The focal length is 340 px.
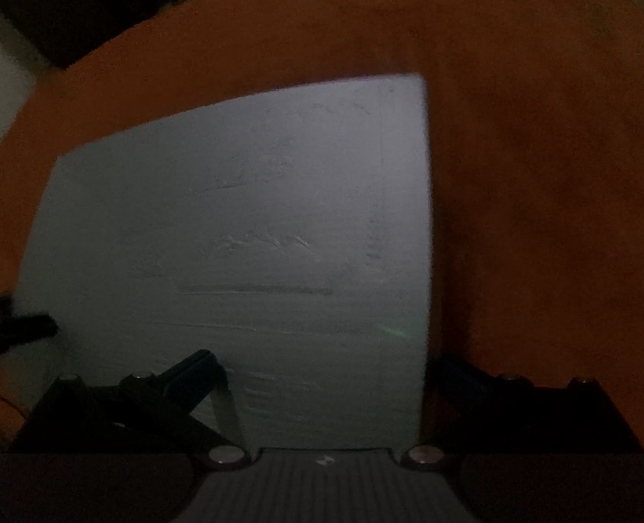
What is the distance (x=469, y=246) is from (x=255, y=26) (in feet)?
1.743

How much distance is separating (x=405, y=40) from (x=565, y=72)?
224mm

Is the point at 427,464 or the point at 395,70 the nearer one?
the point at 427,464

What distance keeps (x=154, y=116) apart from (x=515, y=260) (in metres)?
0.561

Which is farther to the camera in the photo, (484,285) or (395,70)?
(395,70)

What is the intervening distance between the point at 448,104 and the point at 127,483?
0.408 metres

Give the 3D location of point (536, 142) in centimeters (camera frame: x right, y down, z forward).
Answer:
(22.8, -13.3, 30.0)

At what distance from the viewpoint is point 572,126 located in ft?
0.959

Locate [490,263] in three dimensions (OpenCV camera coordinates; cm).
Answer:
(15.1, 0.0, 28.1)

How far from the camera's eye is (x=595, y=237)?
25.5cm

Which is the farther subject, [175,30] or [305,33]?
[175,30]

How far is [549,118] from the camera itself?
0.303m

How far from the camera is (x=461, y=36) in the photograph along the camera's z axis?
36.9cm

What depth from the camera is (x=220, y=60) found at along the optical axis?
494 millimetres

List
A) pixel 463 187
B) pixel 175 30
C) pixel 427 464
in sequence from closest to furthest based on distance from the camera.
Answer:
pixel 427 464, pixel 463 187, pixel 175 30

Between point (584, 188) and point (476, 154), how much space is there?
124mm

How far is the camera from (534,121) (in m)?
0.307

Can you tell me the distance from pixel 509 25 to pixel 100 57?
43.01 inches

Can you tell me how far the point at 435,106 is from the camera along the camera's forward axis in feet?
1.126

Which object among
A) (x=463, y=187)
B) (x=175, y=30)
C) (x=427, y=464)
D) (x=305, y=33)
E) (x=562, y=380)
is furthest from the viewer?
(x=175, y=30)

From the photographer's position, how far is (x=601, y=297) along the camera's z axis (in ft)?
0.782

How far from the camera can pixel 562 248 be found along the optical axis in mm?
264

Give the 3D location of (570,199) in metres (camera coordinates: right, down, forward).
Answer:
(0.248, -0.067, 0.273)
